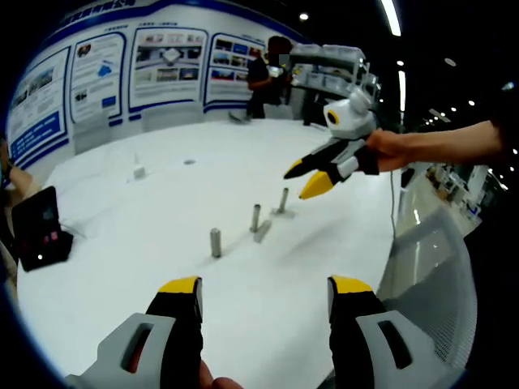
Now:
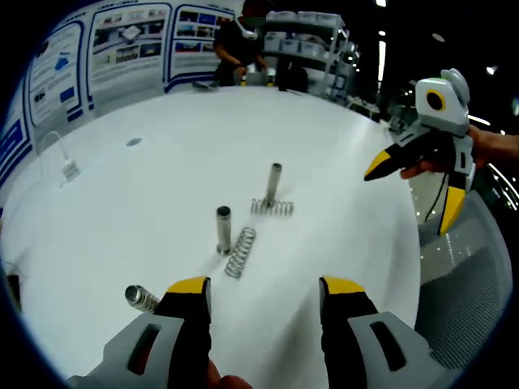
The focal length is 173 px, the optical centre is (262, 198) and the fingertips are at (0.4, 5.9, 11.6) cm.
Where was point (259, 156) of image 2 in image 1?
[278, 180]
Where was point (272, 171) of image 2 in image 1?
[284, 192]
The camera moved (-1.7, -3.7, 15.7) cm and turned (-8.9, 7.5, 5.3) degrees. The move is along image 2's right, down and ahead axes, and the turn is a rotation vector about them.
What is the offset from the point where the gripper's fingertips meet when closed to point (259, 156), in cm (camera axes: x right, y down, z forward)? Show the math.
Same point in image 1: (278, 180)
Lens distortion: small
With the camera's turn undone = (278, 180) rotated by (8.9, -7.5, -5.3) degrees = (252, 152)
Shift in x = 252 - 259 = -7 px, too small to triangulate
Estimated depth: about 31.0 cm
Right of the camera: about -0.4 cm
Down from the camera: about -7.7 cm
Offset = (right, down, depth) - fingertips = (-0.4, -7.7, 31.0) - (0.4, 5.9, 11.6) = (-0.8, -13.6, 19.4) cm
Between the fingers? no
